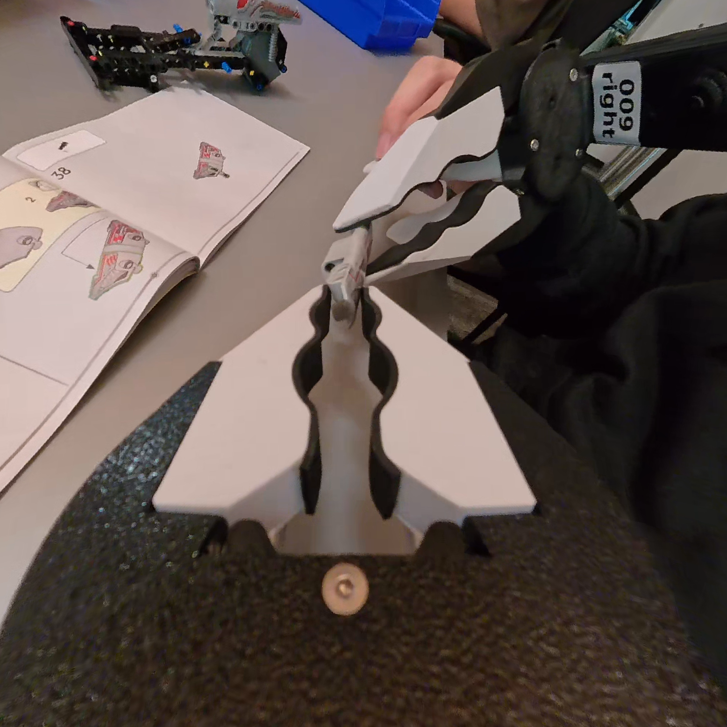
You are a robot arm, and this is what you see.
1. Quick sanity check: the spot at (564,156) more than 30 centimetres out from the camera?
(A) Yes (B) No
B
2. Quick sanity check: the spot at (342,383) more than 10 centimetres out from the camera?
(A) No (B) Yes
B
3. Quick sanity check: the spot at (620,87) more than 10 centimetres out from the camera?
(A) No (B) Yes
B
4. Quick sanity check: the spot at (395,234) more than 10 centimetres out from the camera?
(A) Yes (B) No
A
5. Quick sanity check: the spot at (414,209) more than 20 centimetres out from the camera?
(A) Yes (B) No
A
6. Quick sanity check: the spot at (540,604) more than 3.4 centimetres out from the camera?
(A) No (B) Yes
B
